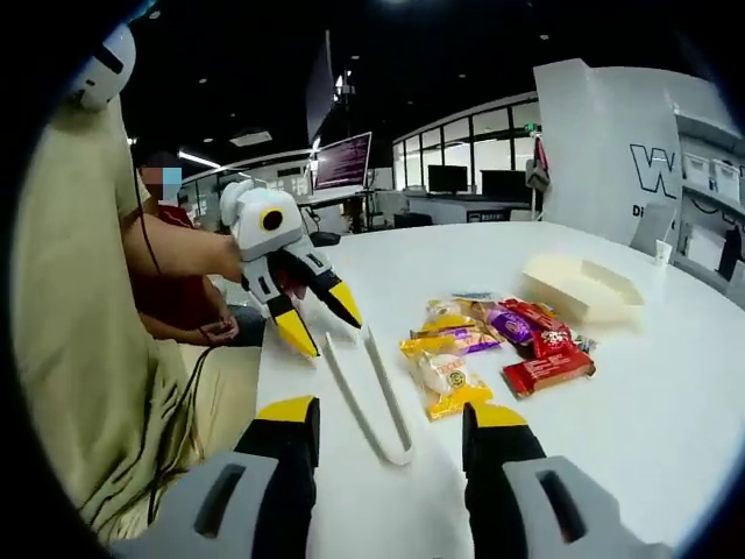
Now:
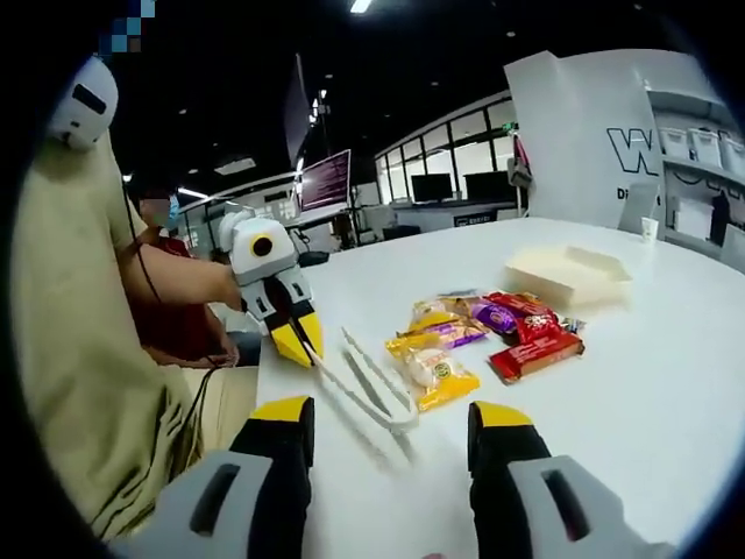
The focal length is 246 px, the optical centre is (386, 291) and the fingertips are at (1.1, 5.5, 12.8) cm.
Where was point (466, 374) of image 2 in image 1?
[480, 384]
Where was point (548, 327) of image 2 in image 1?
[564, 345]
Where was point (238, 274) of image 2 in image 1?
[243, 249]
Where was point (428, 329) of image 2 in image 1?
[443, 332]
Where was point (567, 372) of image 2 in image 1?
[578, 390]
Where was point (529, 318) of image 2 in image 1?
[545, 333]
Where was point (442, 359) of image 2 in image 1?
[458, 367]
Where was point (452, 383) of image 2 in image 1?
[465, 393]
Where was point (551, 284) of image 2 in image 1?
[567, 298]
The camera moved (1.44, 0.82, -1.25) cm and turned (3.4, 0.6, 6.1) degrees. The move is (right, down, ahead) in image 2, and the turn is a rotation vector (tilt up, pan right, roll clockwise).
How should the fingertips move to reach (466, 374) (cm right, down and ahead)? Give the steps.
In image 1: (480, 384)
Lens distortion: too large to triangulate
Depth ~ 17.4 cm
Right of the camera ~ 6.1 cm
Down from the camera ~ 6.3 cm
From the fingertips = (right, down, depth) - fingertips = (6.1, 6.3, 17.4) - (1.1, 5.5, 12.8) = (5.0, 0.8, 4.6) cm
Between the fingers? no
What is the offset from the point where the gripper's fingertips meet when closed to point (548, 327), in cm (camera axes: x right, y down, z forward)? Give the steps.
In image 1: (564, 345)
Lens distortion: too large to triangulate
Depth ~ 18.1 cm
Right of the camera ~ 14.3 cm
Down from the camera ~ 3.2 cm
From the fingertips = (right, down, depth) - fingertips = (14.3, 3.2, 18.1) - (1.1, 5.5, 12.8) = (13.2, -2.3, 5.3) cm
Between the fingers? no
